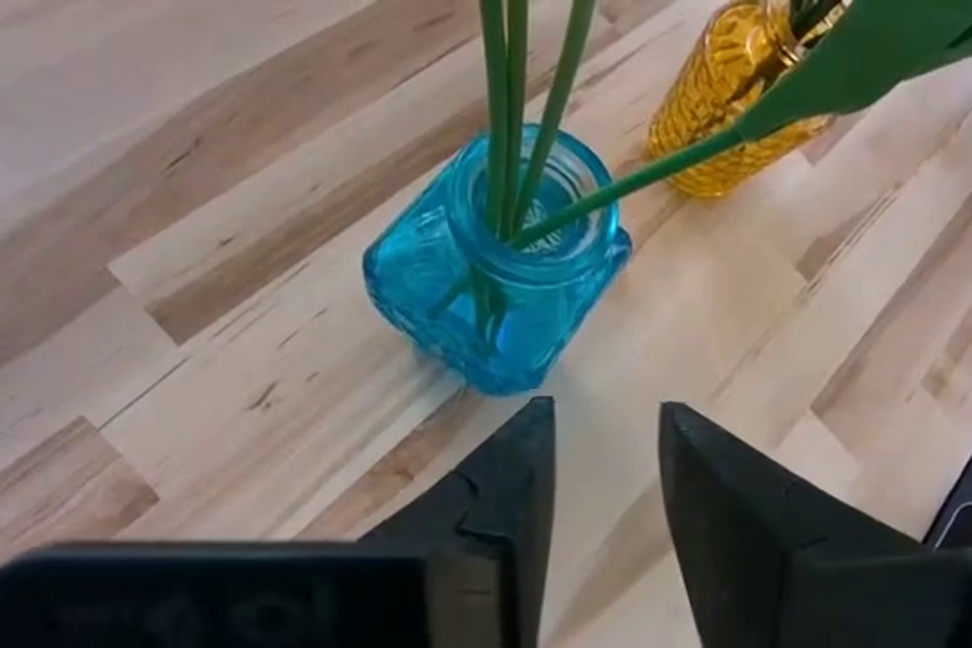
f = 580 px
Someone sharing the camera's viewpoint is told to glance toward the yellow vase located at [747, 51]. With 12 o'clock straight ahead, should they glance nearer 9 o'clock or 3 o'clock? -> 3 o'clock
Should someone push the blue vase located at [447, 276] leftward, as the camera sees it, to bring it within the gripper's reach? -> no
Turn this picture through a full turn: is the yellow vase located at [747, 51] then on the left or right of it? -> right
